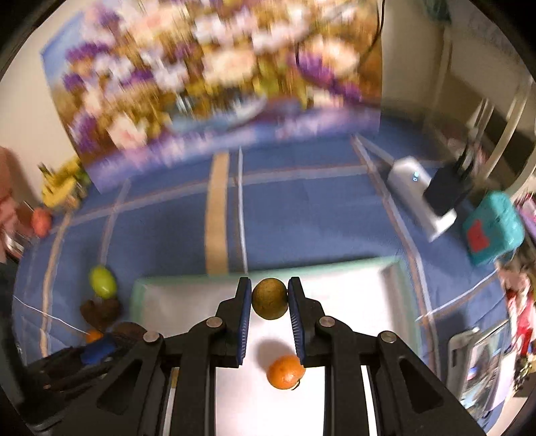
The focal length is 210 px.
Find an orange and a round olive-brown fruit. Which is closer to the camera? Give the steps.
Orange: pixel (285, 372), depth ≈ 13.5 cm
Round olive-brown fruit: pixel (269, 298), depth ≈ 11.3 cm
Compare the depths: 11.3 < 13.5
Closer: round olive-brown fruit
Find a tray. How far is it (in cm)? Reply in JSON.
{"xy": [352, 291], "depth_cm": 19.1}
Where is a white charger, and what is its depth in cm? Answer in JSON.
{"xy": [422, 198], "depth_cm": 20.5}
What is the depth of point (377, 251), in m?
0.206
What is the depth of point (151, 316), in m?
0.199
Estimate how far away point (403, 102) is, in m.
0.316
